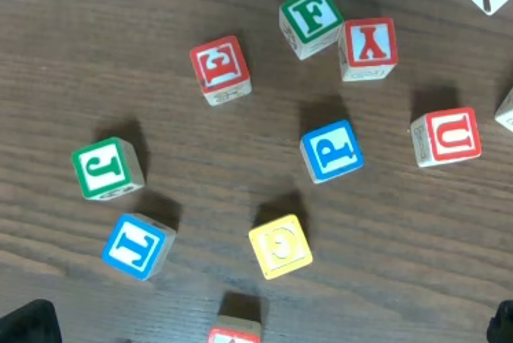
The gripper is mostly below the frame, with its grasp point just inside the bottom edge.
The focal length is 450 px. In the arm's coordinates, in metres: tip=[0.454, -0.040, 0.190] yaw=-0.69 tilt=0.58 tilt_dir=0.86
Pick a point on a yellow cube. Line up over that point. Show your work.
Yellow cube: at (277, 237)
Going straight down, the gripper lands at: (263, 261)
Error right in the image ≈ 0.008 m
Error up in the image ≈ 0.014 m
Image right, in the arm's axes = (cos(yaw), sin(yaw)) = (cos(-0.69), sin(-0.69)) = (0.771, -0.637)
Image up, in the arm's axes = (-sin(yaw), cos(yaw)) = (0.637, 0.771)
Move = error right · image right + error up · image up = 0.008 · (0.771, -0.637) + 0.014 · (0.637, 0.771) = (0.015, 0.006) m
New position = tip + move = (0.454, -0.040) + (0.015, 0.006) = (0.469, -0.034) m
Distance to move = √(0.015² + 0.006²) = 0.016 m
Lined up to begin with (within 0.02 m)? 0.016 < 0.02, so yes
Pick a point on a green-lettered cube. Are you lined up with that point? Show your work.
Green-lettered cube: at (106, 160)
Going straight down, the gripper lands at: (263, 261)
Error right in the image ≈ -0.095 m
Error up in the image ≈ 0.058 m
Image right, in the arm's axes = (cos(yaw), sin(yaw)) = (cos(-0.69), sin(-0.69)) = (0.771, -0.637)
Image up, in the arm's axes = (-sin(yaw), cos(yaw)) = (0.637, 0.771)
Move = error right · image right + error up · image up = -0.095 · (0.771, -0.637) + 0.058 · (0.637, 0.771) = (-0.036, 0.105) m
New position = tip + move = (0.454, -0.040) + (-0.036, 0.105) = (0.418, 0.065) m
Distance to move = √((-0.036)² + 0.105²) = 0.111 m
Lined up (within 0.02 m)? 0.111 ≥ 0.02, so no
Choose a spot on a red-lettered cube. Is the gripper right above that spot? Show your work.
Red-lettered cube: at (216, 57)
Going straight down, the gripper lands at: (263, 261)
Error right in the image ≈ -0.030 m
Error up in the image ≈ 0.122 m
Image right, in the arm's axes = (cos(yaw), sin(yaw)) = (cos(-0.69), sin(-0.69)) = (0.771, -0.637)
Image up, in the arm's axes = (-sin(yaw), cos(yaw)) = (0.637, 0.771)
Move = error right · image right + error up · image up = -0.030 · (0.771, -0.637) + 0.122 · (0.637, 0.771) = (0.055, 0.113) m
New position = tip + move = (0.454, -0.040) + (0.055, 0.113) = (0.509, 0.073) m
Distance to move = √(0.055² + 0.113²) = 0.126 m
Lined up (within 0.02 m)? 0.126 ≥ 0.02, so no
